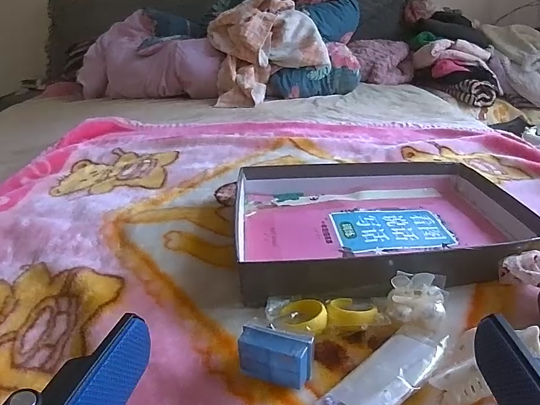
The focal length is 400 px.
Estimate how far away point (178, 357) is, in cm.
24.3
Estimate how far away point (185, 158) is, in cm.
63.0
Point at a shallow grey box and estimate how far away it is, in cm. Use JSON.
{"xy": [361, 275], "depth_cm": 30.3}
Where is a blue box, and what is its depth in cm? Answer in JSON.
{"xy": [276, 356], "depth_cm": 21.9}
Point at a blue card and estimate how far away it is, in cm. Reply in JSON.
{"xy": [361, 231], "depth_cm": 41.1}
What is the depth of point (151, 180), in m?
0.545
